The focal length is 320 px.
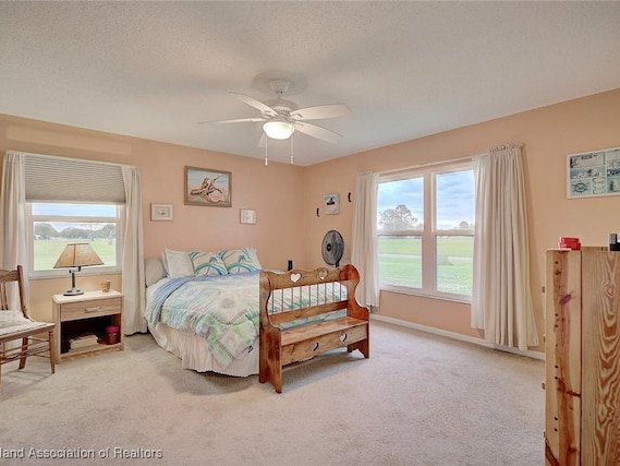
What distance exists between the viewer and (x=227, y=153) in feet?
16.1

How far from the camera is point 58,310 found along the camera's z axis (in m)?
3.08

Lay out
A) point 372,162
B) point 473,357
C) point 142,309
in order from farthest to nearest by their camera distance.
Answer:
1. point 372,162
2. point 142,309
3. point 473,357

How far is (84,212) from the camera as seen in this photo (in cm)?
380

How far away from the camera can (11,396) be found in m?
2.45

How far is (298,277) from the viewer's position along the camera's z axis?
116 inches

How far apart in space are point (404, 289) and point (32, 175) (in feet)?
14.7

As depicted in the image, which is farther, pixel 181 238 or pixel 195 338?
pixel 181 238

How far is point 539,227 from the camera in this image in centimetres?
314

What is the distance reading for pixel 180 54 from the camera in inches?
86.4

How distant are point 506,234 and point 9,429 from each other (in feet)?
13.8

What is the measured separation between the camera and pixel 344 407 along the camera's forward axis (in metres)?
2.29

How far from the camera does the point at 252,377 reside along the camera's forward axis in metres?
2.79

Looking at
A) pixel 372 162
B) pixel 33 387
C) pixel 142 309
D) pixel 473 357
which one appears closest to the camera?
pixel 33 387

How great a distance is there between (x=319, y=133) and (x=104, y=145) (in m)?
2.72

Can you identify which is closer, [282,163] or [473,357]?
[473,357]

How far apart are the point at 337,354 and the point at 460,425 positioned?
1411mm

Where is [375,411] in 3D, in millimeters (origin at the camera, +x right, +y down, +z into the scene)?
(453, 1233, 2234)

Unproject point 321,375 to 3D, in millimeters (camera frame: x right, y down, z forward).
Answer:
(105, 1232, 2798)

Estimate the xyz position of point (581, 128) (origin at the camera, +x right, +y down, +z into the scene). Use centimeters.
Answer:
(244, -94, 289)

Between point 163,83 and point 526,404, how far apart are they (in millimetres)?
3675

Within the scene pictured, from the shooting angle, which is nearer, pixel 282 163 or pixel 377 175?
pixel 377 175

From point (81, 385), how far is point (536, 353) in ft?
13.4
